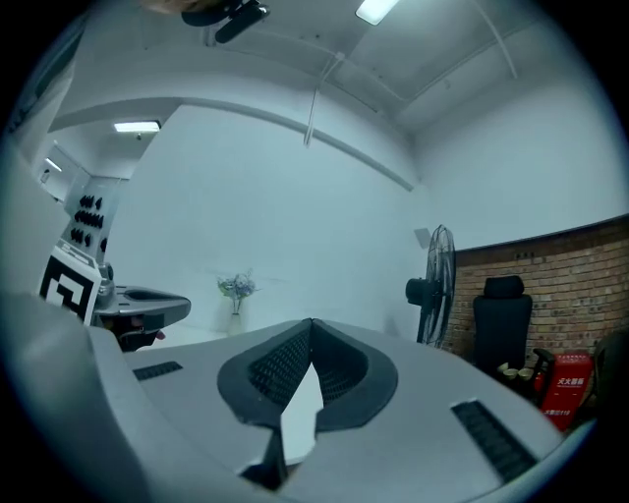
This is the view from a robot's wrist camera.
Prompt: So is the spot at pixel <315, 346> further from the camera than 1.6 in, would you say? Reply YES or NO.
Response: YES

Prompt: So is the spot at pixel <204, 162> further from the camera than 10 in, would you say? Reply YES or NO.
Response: YES

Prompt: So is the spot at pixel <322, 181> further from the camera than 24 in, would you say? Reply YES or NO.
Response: YES

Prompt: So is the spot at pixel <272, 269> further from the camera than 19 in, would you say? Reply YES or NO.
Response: YES

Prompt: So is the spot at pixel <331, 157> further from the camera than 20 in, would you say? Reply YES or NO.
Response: YES

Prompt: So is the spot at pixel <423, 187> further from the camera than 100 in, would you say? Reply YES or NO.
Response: NO

